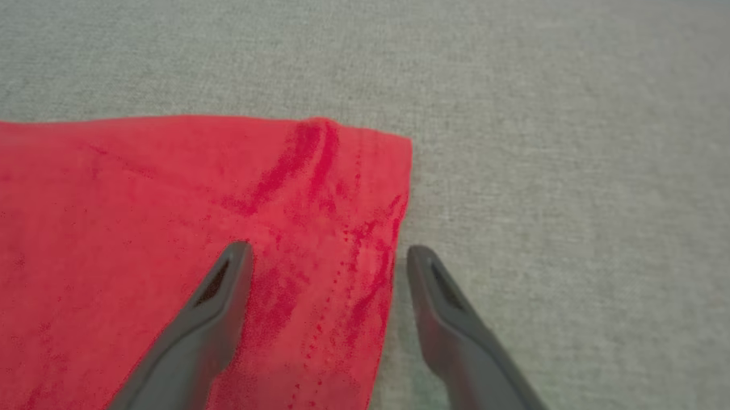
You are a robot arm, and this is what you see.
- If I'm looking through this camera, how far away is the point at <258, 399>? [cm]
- I'd say 9.0 centimetres.
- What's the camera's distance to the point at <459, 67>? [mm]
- Close to 166 millimetres.
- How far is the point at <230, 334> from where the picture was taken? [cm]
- 8.2 centimetres or so.
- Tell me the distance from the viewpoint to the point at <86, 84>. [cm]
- The depth is 14.8 centimetres.
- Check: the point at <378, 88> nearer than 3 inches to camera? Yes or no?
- no
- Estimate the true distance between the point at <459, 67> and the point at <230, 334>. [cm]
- About 13.6 centimetres, straight-line.
